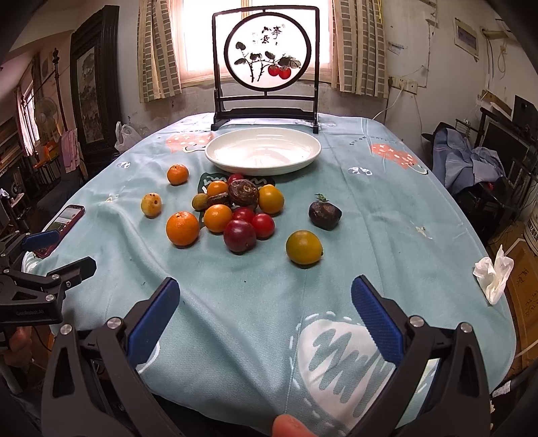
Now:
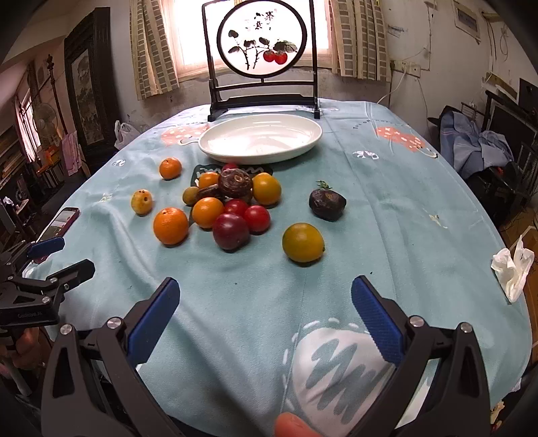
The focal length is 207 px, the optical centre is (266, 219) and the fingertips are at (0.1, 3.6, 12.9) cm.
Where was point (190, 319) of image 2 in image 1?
[207, 310]
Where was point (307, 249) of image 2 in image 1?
[308, 253]
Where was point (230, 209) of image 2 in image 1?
[239, 216]
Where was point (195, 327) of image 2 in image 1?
[213, 317]
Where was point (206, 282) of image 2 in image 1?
[218, 280]
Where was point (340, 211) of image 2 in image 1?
[335, 222]
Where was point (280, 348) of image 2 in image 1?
[286, 335]
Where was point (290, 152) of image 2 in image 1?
[291, 166]
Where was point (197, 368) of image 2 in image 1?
[213, 354]
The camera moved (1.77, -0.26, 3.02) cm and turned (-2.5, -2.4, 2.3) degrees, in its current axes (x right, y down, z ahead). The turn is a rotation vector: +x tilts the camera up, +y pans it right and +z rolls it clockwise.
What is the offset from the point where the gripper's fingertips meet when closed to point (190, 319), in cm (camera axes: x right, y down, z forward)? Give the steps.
Same point in image 1: (207, 310)
Lens distortion: too large to triangulate
Estimated depth ≈ 14.0 cm
Right of the camera ≈ -6.0 cm
Down from the camera ≈ 7.8 cm
From the fingertips = (right, down, depth) − fingertips = (-6.0, 7.8, 14.0) − (0.1, 3.6, 12.9) = (-6.1, 4.2, 1.1) cm
Would closing now pinch that exact spot? no
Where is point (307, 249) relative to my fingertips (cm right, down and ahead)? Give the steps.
Same point in image 1: (308, 253)
Lens distortion: small
With the camera's turn undone = (308, 253) rotated by (2.5, 2.4, -2.3) degrees = (318, 242)
Shift in x = 318 − 307 = 11 px
Pixels from centre = 318 − 266 = 52 px
Depth = (focal length × move right − pixels from centre × move ahead) / shift = (207 × 1.77 − 52 × 3.02) / 11 = (366.39 − 157.04) / 11 = 209.35 / 11 = 19.0 cm
Right of the camera = (x − centre x) × depth / focal length = (307 − 266) × 19.0 / 207 = 3.8 cm
Down from the camera = (y − centre y) × depth / focal length = (249 − 219) × 19.0 / 207 = 2.8 cm
From the fingertips = (right, down, depth) − fingertips = (3.8, 2.8, 19.0) − (0.1, 3.6, 12.9) = (3.7, -0.8, 6.1) cm
Would closing now pinch that exact spot? no
